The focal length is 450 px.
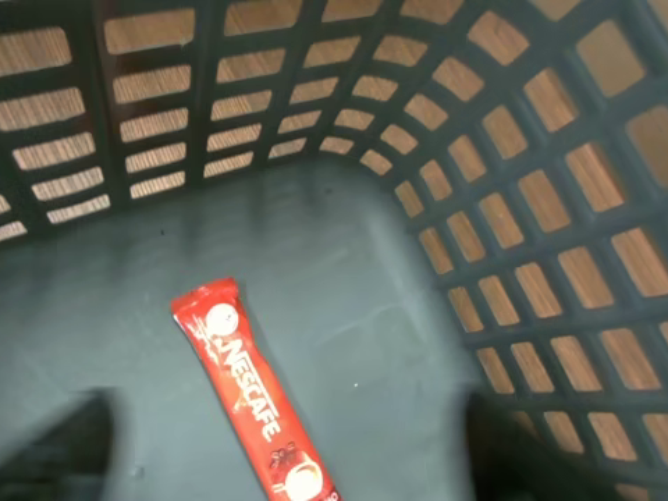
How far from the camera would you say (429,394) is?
9.98 inches

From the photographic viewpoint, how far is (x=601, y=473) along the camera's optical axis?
203mm

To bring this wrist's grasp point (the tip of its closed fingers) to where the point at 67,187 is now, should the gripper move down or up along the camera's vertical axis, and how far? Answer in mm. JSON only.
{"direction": "up", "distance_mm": 62}

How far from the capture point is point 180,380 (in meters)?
0.210

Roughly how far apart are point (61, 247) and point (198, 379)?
0.092m

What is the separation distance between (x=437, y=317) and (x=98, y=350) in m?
0.180

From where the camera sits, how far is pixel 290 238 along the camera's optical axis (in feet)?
0.817

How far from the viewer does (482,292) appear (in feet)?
0.764

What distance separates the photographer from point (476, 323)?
0.803 feet

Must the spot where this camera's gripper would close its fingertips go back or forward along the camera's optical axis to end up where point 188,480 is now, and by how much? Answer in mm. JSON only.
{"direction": "forward", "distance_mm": 105}

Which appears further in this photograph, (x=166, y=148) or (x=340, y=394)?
(x=340, y=394)

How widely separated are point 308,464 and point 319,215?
0.425 ft

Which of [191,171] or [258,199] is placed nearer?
[191,171]

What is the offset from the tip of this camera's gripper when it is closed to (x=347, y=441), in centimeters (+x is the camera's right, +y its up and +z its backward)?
(1.6, -6.4, -13.7)

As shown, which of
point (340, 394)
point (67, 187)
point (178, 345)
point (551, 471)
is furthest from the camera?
point (340, 394)

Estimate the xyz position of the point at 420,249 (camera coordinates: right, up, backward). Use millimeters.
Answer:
(49, 0, -263)

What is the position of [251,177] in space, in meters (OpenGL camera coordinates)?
(-0.046, 0.040, -0.247)

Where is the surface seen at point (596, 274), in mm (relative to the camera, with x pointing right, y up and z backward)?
(98, -9, -178)

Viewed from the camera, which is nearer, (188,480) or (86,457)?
(86,457)

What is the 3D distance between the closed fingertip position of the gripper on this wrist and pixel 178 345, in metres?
0.137

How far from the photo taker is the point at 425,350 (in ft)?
0.847

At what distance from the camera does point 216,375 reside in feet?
0.695

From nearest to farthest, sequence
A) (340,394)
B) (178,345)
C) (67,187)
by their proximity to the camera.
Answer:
1. (67,187)
2. (178,345)
3. (340,394)

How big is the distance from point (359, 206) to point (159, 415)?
154 mm

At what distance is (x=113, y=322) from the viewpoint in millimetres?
206

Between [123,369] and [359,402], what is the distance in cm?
12.0

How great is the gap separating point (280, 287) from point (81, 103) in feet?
0.422
